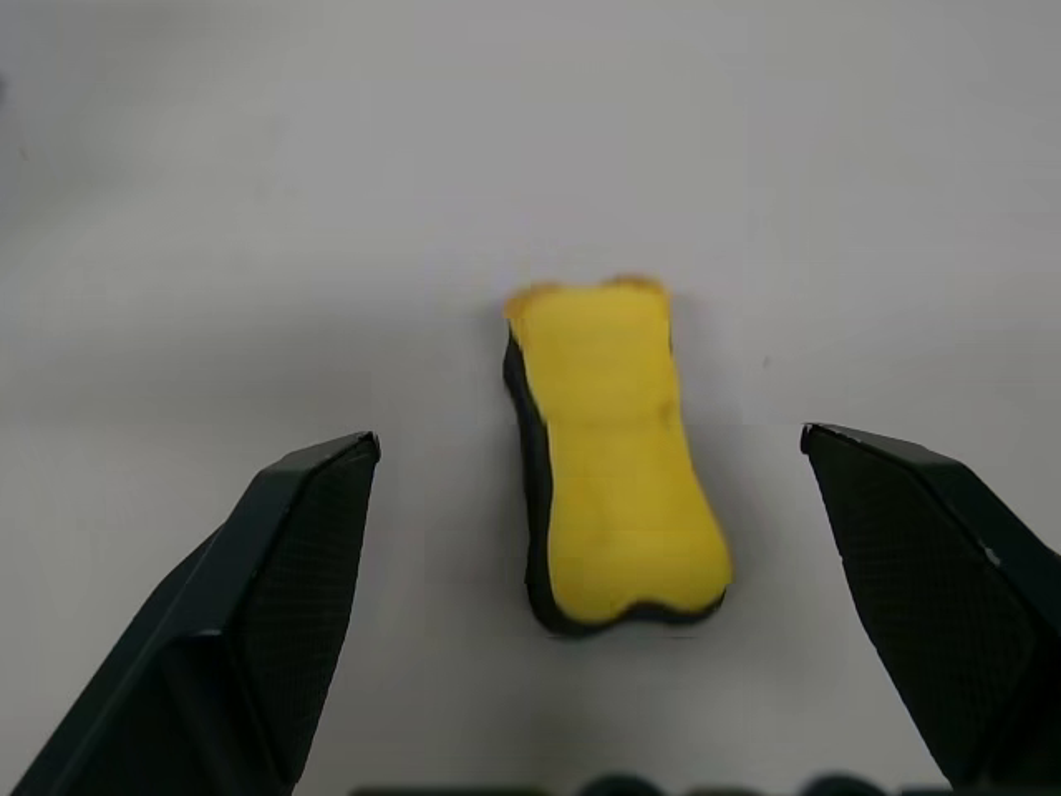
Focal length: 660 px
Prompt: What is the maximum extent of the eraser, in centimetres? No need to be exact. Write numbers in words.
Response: Eight centimetres

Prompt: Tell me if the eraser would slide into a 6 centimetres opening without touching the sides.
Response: Yes

